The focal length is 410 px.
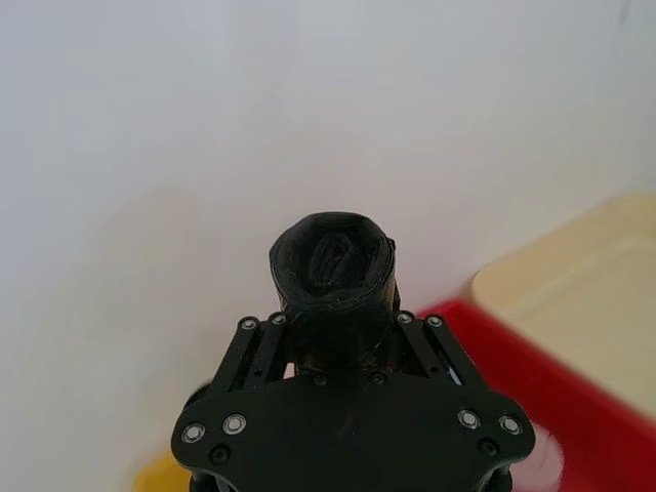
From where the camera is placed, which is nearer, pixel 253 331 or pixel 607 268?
pixel 253 331

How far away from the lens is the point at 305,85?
0.909 ft

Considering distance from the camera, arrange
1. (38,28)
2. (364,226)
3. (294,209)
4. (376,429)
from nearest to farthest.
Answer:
(376,429)
(364,226)
(38,28)
(294,209)

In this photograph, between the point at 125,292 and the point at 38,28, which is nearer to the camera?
the point at 38,28

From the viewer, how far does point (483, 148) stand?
0.38 meters

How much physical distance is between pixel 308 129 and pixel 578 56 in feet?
0.97

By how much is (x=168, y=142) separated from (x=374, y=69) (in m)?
0.15

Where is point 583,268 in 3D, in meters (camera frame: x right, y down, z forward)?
(0.330, 0.037, 0.521)

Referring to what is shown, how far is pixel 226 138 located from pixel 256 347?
16.6 cm

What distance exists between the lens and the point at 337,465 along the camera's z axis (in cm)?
9.1

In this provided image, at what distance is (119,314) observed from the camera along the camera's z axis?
0.28 m

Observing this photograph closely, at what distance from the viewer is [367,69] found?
0.29 metres

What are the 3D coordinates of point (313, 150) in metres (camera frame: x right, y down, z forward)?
(-0.012, -0.067, 0.300)

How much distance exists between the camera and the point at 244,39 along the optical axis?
24.7cm

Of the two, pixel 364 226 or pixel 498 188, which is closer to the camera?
pixel 364 226

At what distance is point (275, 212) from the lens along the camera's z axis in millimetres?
308

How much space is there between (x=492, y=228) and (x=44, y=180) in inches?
15.65

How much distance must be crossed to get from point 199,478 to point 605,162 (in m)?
0.56

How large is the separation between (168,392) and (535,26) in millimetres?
437

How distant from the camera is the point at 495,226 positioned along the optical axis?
43.5 cm

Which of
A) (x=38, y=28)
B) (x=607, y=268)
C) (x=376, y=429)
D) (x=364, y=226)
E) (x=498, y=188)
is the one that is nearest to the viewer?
(x=376, y=429)

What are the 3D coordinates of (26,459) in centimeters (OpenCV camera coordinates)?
(-21.3, 15.5, 28.2)

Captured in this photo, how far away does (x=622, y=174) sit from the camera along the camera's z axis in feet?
1.71
